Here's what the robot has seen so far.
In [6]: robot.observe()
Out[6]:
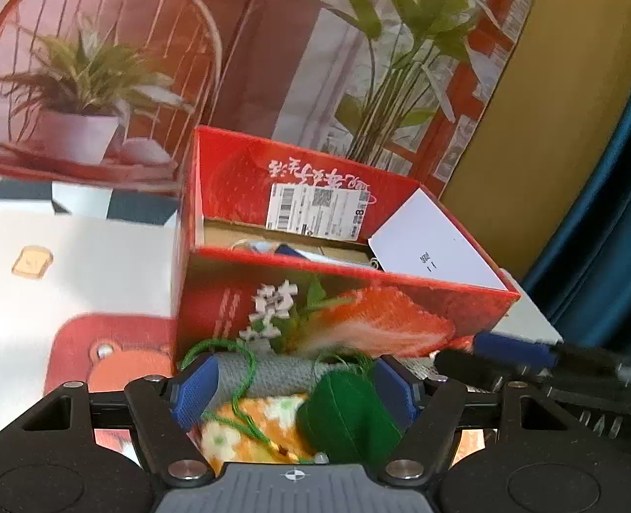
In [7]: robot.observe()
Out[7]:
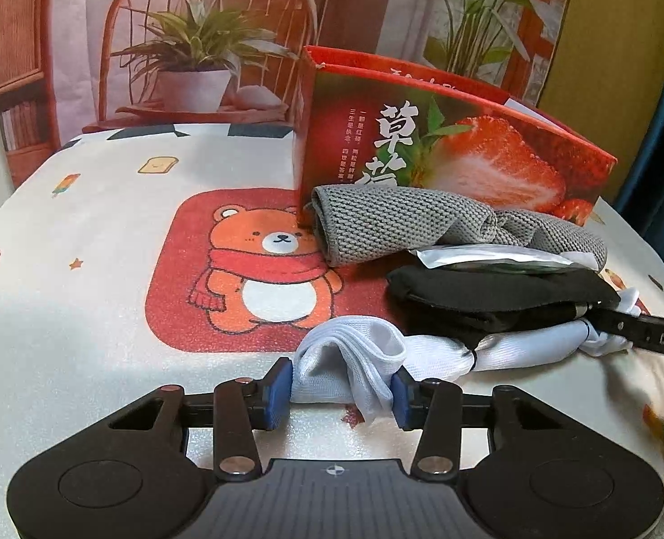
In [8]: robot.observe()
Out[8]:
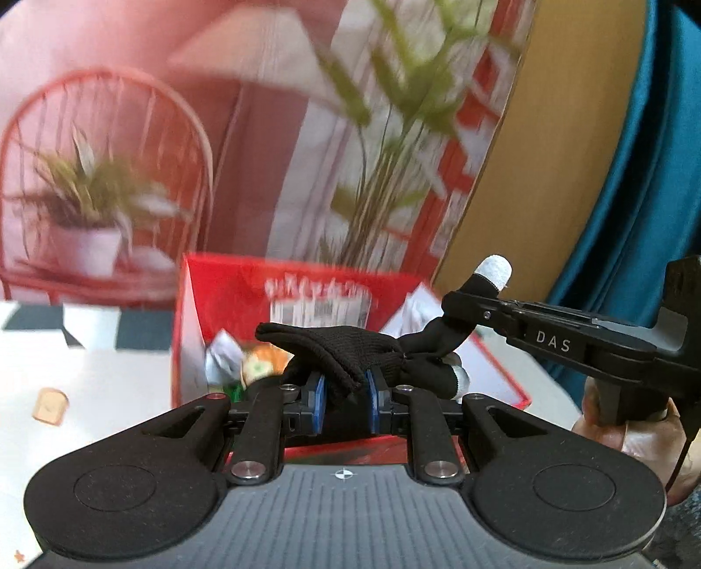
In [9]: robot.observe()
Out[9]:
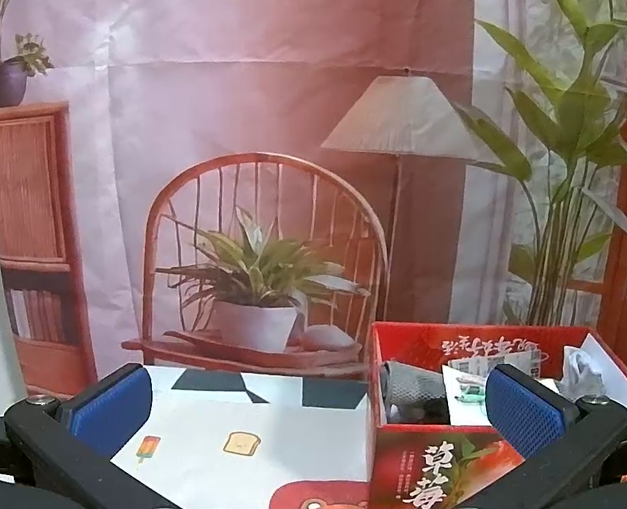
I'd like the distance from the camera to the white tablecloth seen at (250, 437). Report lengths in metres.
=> 0.600 metres
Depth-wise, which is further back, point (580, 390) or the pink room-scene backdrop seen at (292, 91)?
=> The pink room-scene backdrop seen at (292, 91)
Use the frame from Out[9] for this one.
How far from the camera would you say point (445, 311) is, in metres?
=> 0.830 metres
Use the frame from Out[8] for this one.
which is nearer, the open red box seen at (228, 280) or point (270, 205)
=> The open red box seen at (228, 280)
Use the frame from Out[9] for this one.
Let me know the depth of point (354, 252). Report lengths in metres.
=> 0.806 metres
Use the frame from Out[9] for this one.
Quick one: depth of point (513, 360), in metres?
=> 0.625 metres
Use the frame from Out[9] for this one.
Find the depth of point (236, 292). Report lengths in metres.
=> 0.840 metres
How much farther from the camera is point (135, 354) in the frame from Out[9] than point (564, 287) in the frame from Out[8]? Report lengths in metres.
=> 0.274 metres
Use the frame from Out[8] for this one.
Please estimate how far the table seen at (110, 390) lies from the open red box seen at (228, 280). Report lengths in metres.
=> 0.180 metres
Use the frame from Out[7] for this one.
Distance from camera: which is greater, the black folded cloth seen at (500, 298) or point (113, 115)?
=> Point (113, 115)
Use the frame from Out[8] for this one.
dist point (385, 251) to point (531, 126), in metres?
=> 0.413 metres
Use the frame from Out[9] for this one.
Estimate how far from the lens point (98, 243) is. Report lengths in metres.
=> 0.824 metres
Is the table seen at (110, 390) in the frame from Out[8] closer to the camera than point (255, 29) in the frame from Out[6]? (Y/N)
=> Y
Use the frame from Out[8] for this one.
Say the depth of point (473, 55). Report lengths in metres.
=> 0.436 metres
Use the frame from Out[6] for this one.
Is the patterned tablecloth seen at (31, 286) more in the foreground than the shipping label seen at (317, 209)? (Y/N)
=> Y
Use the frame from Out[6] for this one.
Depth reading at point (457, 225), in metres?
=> 0.392 metres
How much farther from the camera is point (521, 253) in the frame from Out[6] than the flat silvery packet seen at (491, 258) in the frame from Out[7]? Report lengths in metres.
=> 0.530 metres
